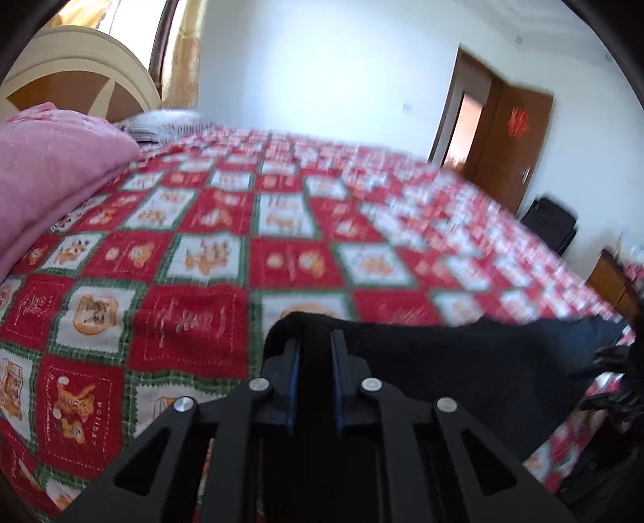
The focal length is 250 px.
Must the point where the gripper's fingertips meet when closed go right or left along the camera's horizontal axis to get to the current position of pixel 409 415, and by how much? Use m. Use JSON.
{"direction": "right", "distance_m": 0.028}

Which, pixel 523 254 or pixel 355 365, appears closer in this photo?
pixel 355 365

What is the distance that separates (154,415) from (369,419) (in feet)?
0.447

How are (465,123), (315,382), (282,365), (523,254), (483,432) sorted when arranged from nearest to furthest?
(483,432) → (282,365) → (315,382) → (523,254) → (465,123)

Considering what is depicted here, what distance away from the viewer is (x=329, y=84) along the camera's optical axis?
1.716 metres

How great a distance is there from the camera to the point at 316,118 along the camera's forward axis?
192.0 centimetres

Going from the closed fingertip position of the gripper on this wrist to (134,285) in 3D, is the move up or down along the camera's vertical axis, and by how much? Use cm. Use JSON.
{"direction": "up", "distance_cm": 2.5}

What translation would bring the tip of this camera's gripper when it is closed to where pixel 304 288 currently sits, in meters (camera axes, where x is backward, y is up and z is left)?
(-0.105, 0.021, 0.009)

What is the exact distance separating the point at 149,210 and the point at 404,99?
2510mm

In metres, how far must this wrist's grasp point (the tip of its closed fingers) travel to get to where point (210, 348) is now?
0.083

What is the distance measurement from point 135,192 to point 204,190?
13.7 cm

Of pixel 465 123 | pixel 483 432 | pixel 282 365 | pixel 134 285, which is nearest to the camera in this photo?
pixel 483 432

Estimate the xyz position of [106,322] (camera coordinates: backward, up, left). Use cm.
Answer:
(-14.6, -4.0, 17.2)

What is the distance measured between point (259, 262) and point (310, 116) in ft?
7.113

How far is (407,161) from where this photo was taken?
3.978 ft

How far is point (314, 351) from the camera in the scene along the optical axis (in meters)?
0.111

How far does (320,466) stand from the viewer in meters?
0.105

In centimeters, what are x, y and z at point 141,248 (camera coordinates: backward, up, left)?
(-22.6, 3.0, 19.4)

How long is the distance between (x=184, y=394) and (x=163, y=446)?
0.324 ft

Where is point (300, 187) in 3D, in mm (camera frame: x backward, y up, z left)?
(-462, 170, 27)

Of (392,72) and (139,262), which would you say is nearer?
(139,262)

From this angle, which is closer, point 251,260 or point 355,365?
point 355,365

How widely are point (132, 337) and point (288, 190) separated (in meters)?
0.369

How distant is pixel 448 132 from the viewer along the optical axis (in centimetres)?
322.9

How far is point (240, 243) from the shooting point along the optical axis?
0.274 meters

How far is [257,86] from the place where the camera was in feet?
5.366

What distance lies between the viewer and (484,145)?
2.206 metres
